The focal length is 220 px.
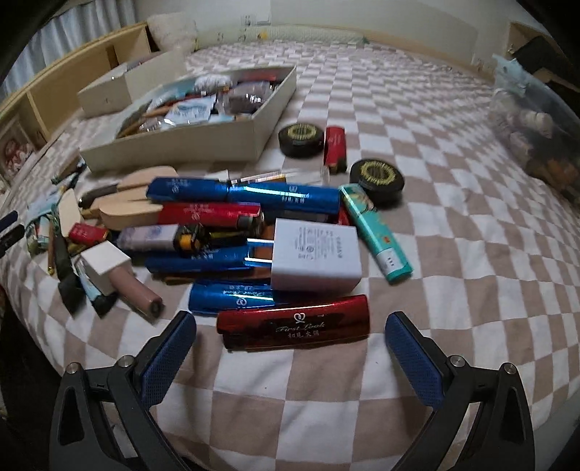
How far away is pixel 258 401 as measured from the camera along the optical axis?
95 millimetres

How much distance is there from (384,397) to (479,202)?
0.218 m

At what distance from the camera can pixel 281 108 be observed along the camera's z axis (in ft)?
0.852

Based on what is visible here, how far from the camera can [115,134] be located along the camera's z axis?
0.835ft

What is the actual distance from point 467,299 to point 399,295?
0.056m

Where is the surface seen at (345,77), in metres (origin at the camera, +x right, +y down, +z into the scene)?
(0.123, -0.394, 0.390)

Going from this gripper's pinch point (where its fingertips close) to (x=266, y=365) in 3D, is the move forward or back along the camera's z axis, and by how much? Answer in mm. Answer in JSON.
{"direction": "back", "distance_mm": 23}

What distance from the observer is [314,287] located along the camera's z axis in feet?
0.380

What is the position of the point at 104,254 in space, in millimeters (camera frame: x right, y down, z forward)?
(-144, 4, 127)

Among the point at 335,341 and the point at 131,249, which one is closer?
the point at 335,341

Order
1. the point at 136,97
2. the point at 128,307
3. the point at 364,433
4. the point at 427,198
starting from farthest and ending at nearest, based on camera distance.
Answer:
the point at 136,97, the point at 427,198, the point at 128,307, the point at 364,433

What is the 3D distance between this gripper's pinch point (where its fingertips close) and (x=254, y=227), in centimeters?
5.9

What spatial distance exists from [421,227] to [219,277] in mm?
156

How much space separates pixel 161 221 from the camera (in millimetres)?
147

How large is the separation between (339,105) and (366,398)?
14.21 inches

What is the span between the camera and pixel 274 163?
21.2 cm

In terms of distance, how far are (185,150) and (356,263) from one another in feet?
0.691

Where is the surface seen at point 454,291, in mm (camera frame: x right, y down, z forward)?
(112, 29, 123)

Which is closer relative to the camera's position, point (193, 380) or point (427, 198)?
point (193, 380)

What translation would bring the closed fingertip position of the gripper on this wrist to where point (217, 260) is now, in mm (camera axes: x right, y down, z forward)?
(-48, -30, 5)

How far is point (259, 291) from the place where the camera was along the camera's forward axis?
125mm

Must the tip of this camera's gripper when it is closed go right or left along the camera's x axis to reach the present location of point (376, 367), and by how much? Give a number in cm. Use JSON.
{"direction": "right", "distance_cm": 4.4}

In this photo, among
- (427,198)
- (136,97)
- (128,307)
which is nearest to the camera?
(128,307)

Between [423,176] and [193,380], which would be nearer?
[193,380]

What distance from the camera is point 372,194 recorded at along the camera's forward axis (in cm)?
16.6

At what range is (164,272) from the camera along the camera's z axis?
14.3 centimetres

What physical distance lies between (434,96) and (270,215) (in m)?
0.537
